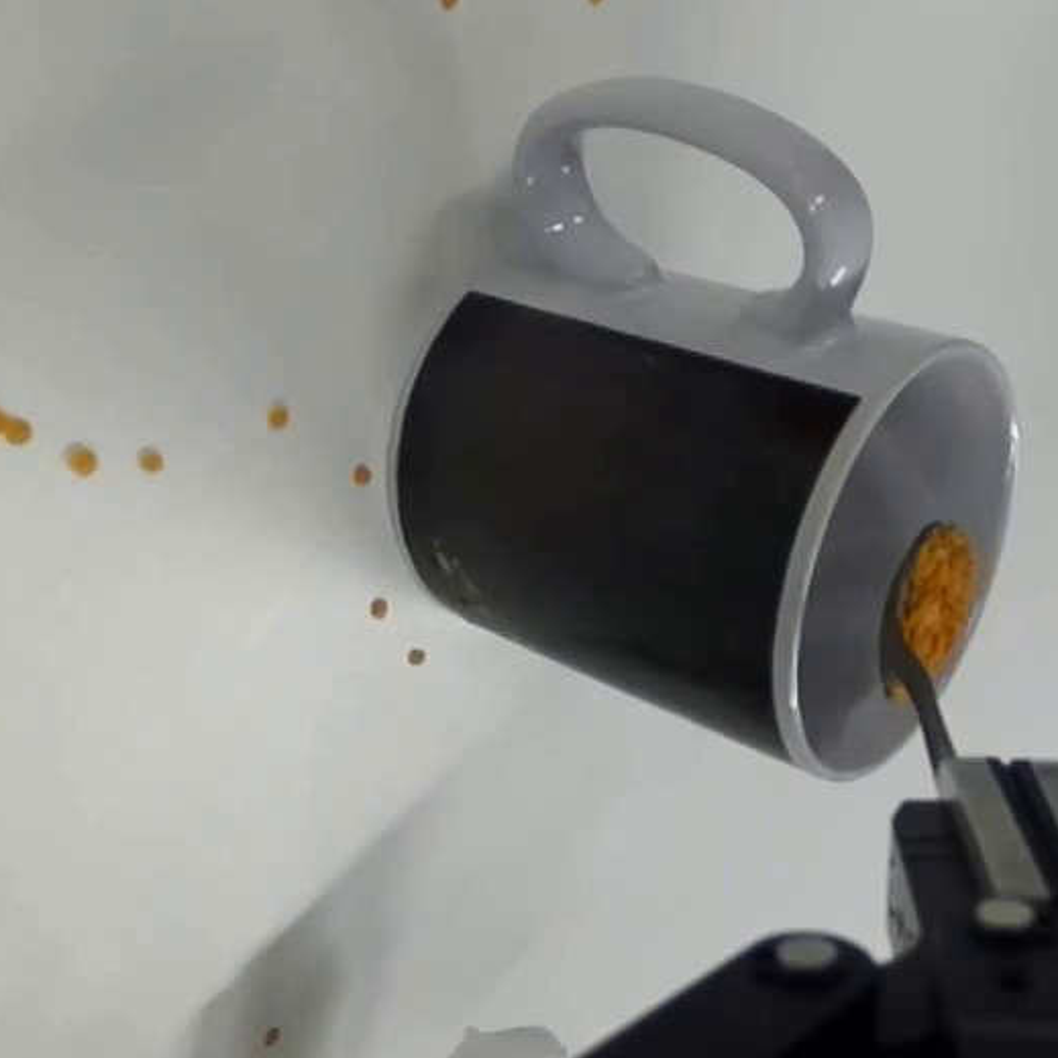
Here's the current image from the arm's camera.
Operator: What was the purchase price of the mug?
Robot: The photo cannot show that.
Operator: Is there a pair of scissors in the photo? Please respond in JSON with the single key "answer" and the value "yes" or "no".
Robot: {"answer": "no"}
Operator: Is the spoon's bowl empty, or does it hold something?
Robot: The spoon's bowl holds a heap of small orange pieces.
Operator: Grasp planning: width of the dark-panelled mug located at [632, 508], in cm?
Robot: 12.2
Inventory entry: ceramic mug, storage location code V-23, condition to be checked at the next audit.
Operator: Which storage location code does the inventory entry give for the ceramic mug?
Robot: The inventory entry gives the storage location code as V-23.
